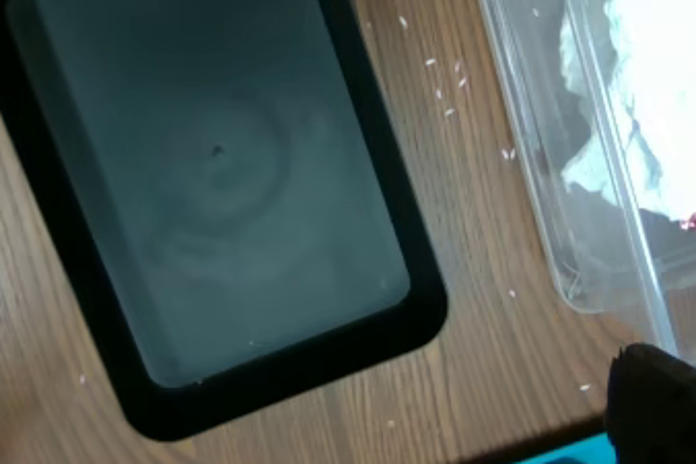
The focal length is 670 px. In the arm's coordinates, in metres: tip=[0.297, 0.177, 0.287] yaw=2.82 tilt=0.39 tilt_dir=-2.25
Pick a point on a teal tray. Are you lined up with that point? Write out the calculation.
Teal tray: pixel (581, 460)
Where the gripper would land: (217, 145)
Gap right in the picture ≈ 0.234 m
Gap up in the picture ≈ -0.205 m
Picture right, in the arm's axes = (cos(yaw), sin(yaw)) = (cos(2.82), sin(2.82)) = (-0.949, 0.316)
Picture up, in the arm's axes = (-sin(yaw), cos(yaw)) = (-0.316, -0.949)
Move = gap right × picture right + gap up × picture up = 0.234 × (-0.949, 0.316) + (-0.205) × (-0.316, -0.949) = (-0.157, 0.268) m
Target = tip + move = (0.297, 0.177) + (-0.157, 0.268) = (0.140, 0.445) m
Distance to move = √((-0.157)² + 0.268²) = 0.311 m
Lined up (within 0.02 m)? 0.311 ≥ 0.02, so no
